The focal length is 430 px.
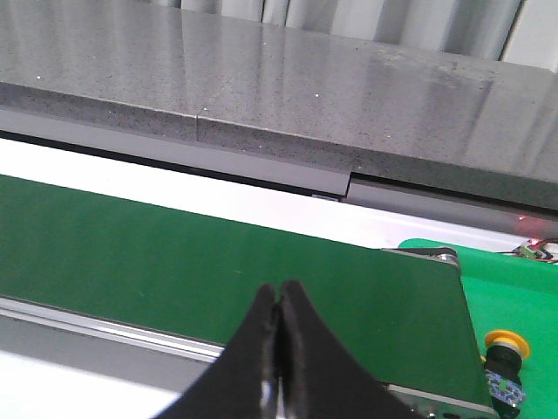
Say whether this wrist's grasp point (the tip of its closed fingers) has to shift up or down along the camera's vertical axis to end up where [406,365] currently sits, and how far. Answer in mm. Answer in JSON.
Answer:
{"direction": "down", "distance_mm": 92}

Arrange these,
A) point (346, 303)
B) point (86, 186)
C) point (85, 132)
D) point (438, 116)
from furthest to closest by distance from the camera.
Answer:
point (438, 116)
point (85, 132)
point (86, 186)
point (346, 303)

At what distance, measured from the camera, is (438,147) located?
0.589 m

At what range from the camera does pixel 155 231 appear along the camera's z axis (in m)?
0.416

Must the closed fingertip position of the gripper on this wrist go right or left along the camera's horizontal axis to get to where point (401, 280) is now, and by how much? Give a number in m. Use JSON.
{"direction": "right", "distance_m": 0.113}

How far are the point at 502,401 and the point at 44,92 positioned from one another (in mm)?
639

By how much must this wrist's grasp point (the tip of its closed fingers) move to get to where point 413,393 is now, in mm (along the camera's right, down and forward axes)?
(94, 105, 190)

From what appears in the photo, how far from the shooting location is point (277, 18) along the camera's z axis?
1053mm

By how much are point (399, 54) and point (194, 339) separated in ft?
2.816

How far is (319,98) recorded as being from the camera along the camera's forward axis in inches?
27.21

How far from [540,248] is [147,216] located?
19.59 inches

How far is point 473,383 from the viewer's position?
31.9 centimetres

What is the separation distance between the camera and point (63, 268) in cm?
36.4

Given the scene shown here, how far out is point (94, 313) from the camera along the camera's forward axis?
330 mm

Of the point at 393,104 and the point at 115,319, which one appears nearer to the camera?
the point at 115,319

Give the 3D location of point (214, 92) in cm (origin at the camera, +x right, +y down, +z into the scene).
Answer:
(-9.5, -16.4, 65.6)

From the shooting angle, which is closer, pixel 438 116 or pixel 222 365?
pixel 222 365

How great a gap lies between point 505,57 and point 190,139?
2.826 feet

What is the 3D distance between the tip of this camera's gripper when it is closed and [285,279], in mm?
270

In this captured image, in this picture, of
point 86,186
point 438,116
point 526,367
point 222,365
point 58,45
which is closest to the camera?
point 222,365

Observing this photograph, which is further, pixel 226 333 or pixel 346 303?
pixel 346 303

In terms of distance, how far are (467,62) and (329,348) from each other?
42.29 inches

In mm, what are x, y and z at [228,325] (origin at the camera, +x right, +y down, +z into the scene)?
(-37, 98, 337)

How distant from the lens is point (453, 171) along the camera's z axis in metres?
0.560

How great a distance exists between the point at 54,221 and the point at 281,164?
0.303 metres

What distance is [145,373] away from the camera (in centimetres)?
37.4

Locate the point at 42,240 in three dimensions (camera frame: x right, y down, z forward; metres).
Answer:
(-0.210, 0.037, 0.388)
